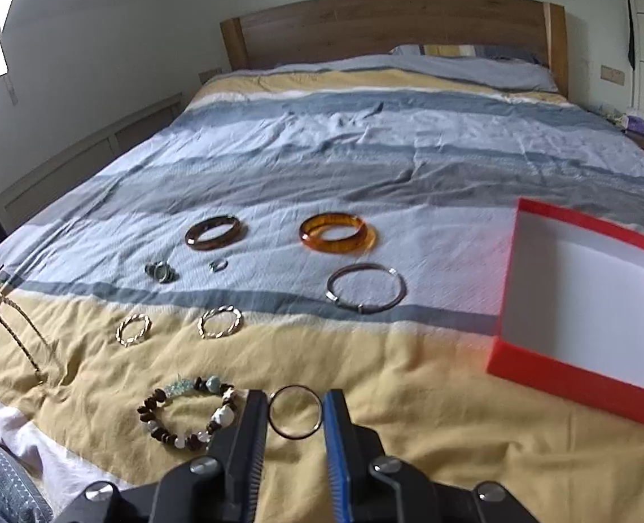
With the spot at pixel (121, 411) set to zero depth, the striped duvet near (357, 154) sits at 389 mm.
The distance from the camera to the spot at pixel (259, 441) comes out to 85 mm.
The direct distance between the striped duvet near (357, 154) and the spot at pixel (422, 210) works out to 236 mm.
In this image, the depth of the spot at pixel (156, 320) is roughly 309 mm.
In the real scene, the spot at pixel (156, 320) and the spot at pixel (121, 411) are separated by 112 mm, point to point.
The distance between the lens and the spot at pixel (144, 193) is 617 mm.
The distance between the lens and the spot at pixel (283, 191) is 498 mm.
